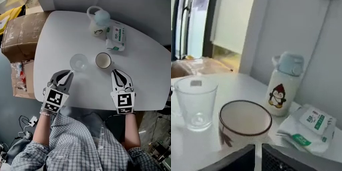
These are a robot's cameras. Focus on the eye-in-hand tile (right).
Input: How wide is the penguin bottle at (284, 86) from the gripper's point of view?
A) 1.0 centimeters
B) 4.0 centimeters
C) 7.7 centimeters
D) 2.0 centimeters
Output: C
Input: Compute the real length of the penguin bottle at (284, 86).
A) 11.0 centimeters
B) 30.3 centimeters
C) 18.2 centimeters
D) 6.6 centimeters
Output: C
